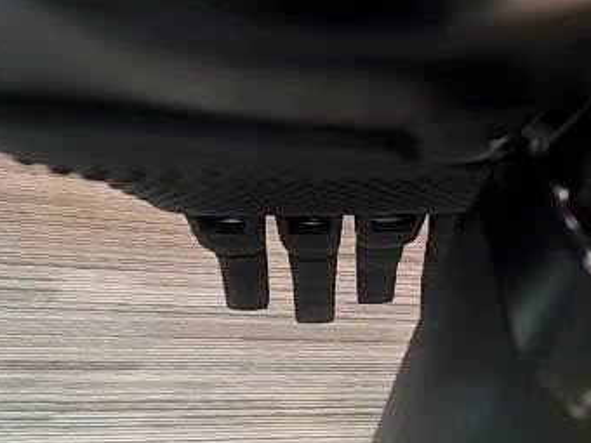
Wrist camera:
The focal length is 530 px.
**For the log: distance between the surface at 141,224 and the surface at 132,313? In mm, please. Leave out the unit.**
102

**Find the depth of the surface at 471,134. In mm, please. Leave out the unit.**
65

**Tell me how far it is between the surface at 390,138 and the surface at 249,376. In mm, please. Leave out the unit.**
556

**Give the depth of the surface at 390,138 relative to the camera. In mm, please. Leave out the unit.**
66

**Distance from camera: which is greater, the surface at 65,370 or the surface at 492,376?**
surface at 65,370

